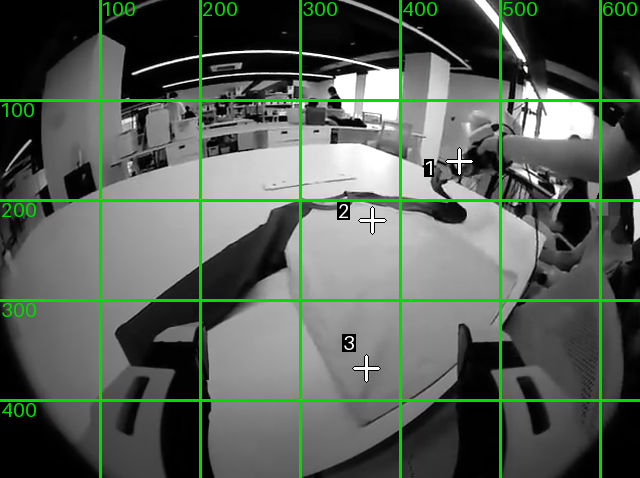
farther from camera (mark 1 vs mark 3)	Mark 1
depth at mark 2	431 millimeters
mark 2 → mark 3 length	302 millimeters
